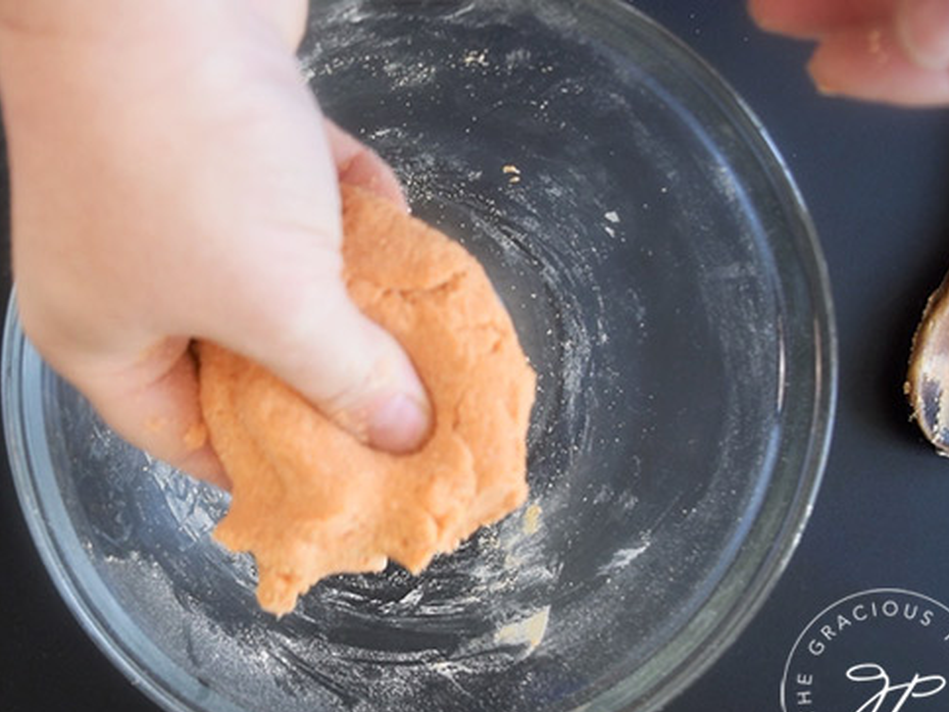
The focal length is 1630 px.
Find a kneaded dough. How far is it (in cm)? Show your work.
Position in the image: (348, 477)
Endpoints: (261, 603), (477, 261)
Apparent span = sqrt((477 - 261)^2 + (603 - 261)^2) = 404 px
Physical span ≈ 9.8 cm
Depth = focal length * physical span / apparent span = 1630 * 9.8 / 404 = 39.5 cm
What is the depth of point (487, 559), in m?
0.476
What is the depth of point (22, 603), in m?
0.526
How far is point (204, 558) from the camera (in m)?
0.480
